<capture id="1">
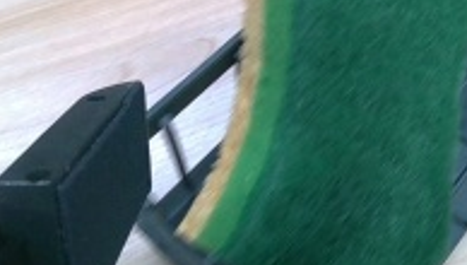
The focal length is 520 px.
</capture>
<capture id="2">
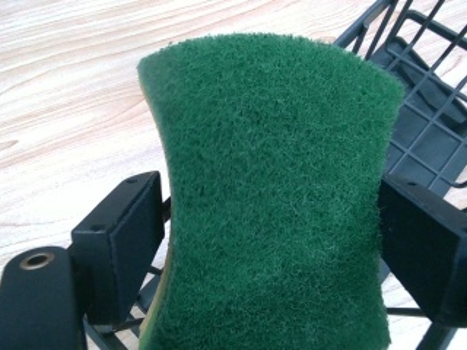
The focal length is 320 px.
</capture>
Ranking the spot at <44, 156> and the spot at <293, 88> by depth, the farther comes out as the spot at <44, 156>.
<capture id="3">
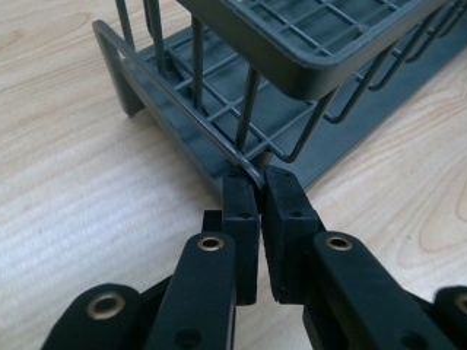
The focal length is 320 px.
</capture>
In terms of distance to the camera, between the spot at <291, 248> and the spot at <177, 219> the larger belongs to the spot at <177, 219>.
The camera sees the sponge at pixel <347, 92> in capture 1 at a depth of 120 millimetres.
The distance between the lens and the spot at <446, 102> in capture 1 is 139 millimetres.
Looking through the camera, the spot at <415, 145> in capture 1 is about 135 millimetres away.
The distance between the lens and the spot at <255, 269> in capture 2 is 71 millimetres.
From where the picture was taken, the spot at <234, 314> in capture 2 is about 70 millimetres away.
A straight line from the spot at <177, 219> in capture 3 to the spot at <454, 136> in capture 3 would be 165 millimetres long.
